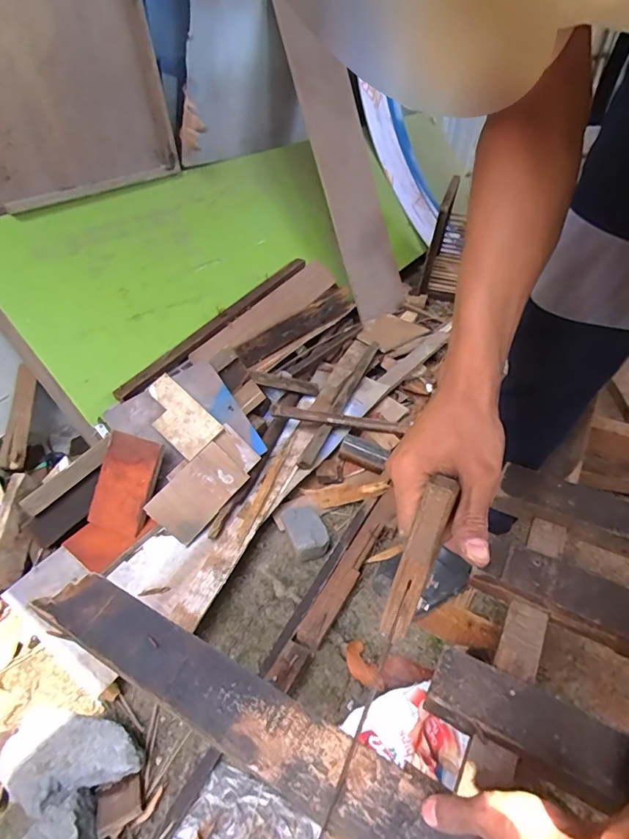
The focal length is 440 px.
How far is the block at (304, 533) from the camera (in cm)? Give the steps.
Edge pixels: (293, 506), (317, 559)
Actual size: about 11.9 cm
Size in the image = sqrt((317 - 293)^2 + (559 - 506)^2) = 58 px
Depth = focal length * actual size / size in the image = 440 * 11.9 / 58 = 90.3 cm
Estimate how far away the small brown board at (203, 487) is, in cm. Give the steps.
Edge pixels: (228, 455), (163, 528)
Actual size: about 19.6 cm
Size in the image = sqrt((228 - 163)^2 + (528 - 455)^2) = 98 px
Depth = focal length * actual size / size in the image = 440 * 19.6 / 98 = 88.0 cm
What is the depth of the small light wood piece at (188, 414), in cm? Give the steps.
Edge pixels: (148, 387), (207, 446)
Actual size: about 17.2 cm
Size in the image = sqrt((207 - 148)^2 + (446 - 387)^2) = 83 px
Depth = focal length * actual size / size in the image = 440 * 17.2 / 83 = 91.2 cm
